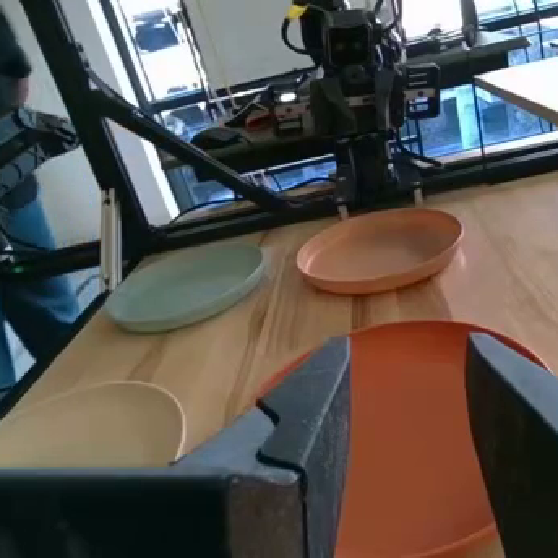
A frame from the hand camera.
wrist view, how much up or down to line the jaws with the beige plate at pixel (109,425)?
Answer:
Just 20.7 cm down.
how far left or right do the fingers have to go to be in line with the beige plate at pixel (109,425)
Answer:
Probably 20.9 cm left.
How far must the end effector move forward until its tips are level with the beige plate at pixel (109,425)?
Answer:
About 24.7 cm, forward only.
